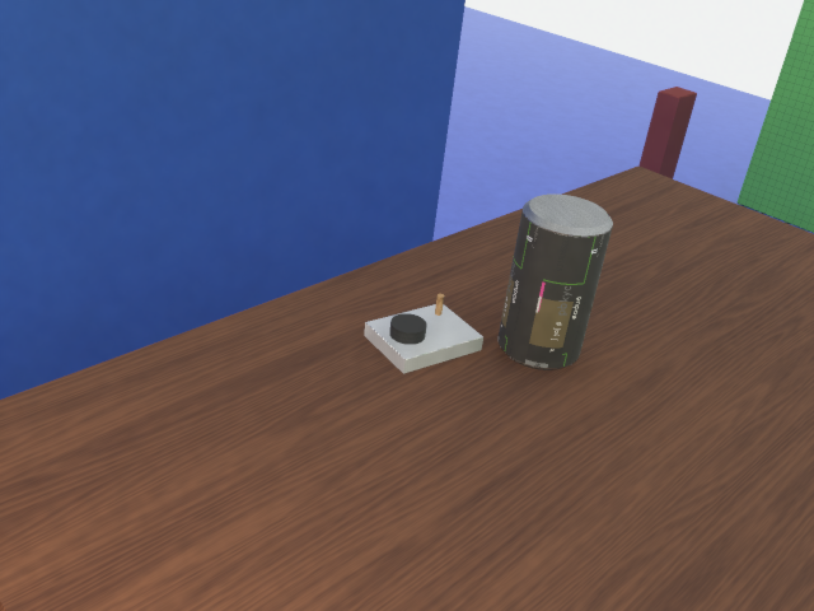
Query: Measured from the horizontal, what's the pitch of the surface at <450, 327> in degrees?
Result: 0°
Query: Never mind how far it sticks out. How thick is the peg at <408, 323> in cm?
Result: 3 centimetres
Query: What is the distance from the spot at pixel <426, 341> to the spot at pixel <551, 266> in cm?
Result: 11 centimetres
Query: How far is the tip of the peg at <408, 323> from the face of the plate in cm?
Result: 1 centimetre
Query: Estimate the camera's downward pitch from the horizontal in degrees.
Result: 31°
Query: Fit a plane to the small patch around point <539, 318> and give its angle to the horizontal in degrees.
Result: 90°
